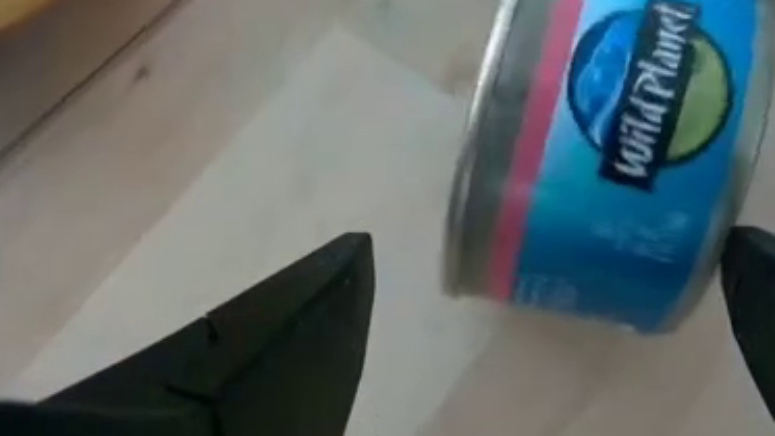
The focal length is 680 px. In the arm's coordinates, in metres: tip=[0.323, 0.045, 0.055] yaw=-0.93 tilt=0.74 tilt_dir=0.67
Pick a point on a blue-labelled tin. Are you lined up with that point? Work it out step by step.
Blue-labelled tin: pixel (620, 127)
Spot straight below the gripper: (545, 250)
Offset right in the picture ≈ 0.011 m
Offset up in the picture ≈ 0.013 m
Picture right, in the arm's axes = (cos(yaw), sin(yaw)) = (cos(-0.93), sin(-0.93)) = (0.598, -0.802)
Picture up, in the arm's axes = (-sin(yaw), cos(yaw)) = (0.802, 0.598)
Move = offset right × picture right + offset up × picture up = 0.011 × (0.598, -0.802) + 0.013 × (0.802, 0.598) = (0.017, -0.001) m
Goal = tip + move = (0.323, 0.045) + (0.017, -0.001) = (0.340, 0.044) m
Distance to move = √(0.017² + (-0.001)²) = 0.017 m
Lined up (within 0.02 m)? 0.017 < 0.02, so yes
